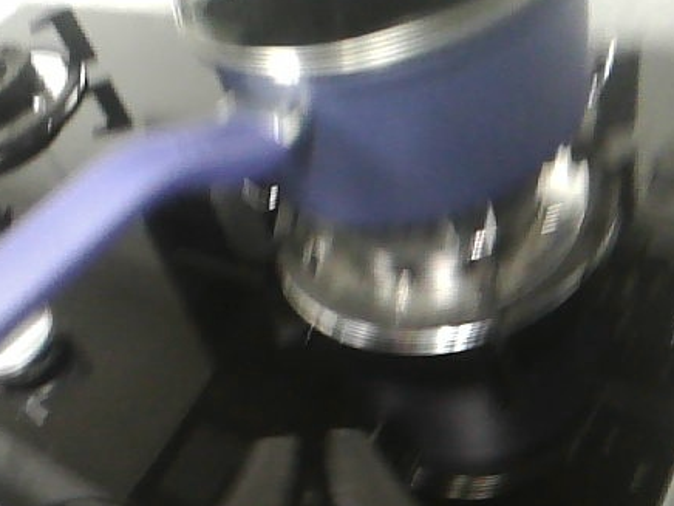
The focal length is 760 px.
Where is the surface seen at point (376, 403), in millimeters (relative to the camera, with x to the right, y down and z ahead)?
(18, 68, 344)

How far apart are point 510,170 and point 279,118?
9.2cm

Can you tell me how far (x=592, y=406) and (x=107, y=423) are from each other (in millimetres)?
228

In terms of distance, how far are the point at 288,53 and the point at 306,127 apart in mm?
27

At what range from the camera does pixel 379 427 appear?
13.17 inches

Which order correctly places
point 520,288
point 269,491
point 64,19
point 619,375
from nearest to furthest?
point 269,491 < point 619,375 < point 520,288 < point 64,19

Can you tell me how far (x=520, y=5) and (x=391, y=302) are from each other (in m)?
0.153

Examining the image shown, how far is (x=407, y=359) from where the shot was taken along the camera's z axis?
357 millimetres

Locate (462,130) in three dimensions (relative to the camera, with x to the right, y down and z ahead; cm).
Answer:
(4.5, -4.4, 27.8)

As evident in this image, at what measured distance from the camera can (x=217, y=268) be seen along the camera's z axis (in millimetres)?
436

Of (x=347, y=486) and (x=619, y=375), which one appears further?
(x=619, y=375)

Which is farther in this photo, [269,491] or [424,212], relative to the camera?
[424,212]

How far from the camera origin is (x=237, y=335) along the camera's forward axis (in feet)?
1.303

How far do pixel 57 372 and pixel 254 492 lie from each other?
1.179 feet

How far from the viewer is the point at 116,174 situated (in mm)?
233

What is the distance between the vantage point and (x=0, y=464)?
0.372 m

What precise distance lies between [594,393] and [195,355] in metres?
0.195

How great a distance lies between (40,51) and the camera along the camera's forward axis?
690 millimetres

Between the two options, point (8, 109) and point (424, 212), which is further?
point (8, 109)

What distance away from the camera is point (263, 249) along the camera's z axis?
1.426 feet

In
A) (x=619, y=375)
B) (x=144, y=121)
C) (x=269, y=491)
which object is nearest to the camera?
(x=269, y=491)

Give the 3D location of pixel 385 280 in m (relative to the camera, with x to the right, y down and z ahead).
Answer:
(0.023, 0.013, 0.365)

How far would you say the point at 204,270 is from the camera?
0.438m
